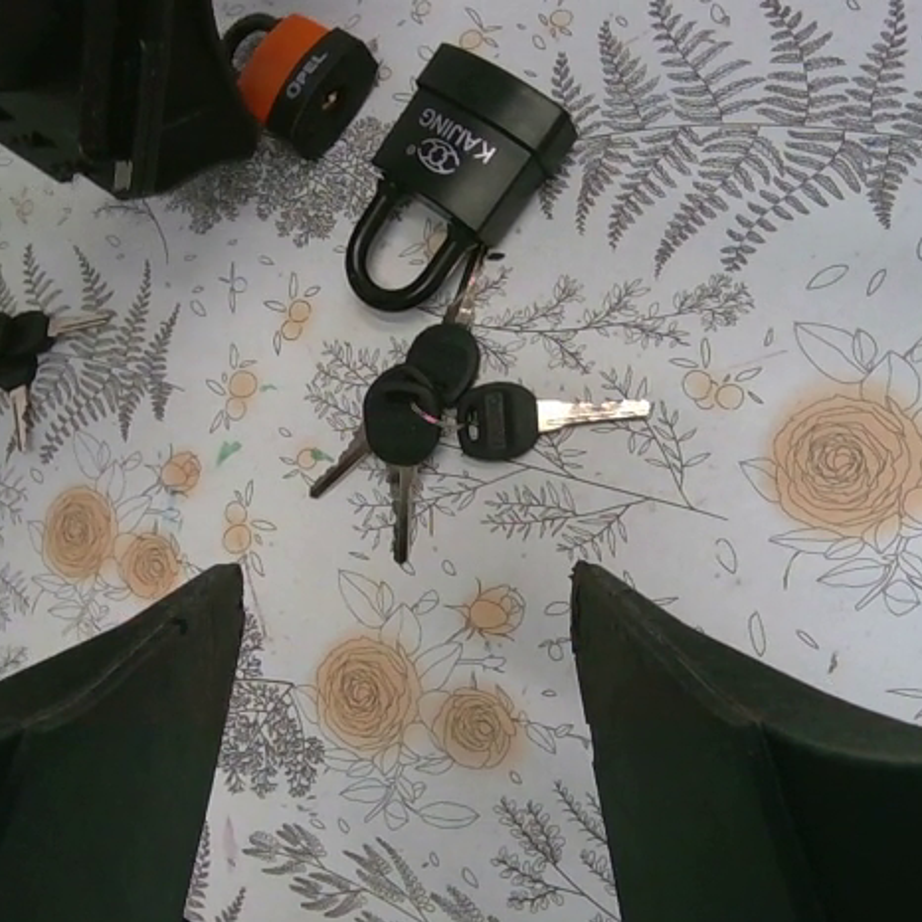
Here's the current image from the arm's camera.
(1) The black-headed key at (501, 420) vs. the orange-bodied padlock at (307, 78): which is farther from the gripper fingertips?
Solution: the orange-bodied padlock
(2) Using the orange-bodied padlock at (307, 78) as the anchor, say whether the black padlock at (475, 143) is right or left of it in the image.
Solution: right
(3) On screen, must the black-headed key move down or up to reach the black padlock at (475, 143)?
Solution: up
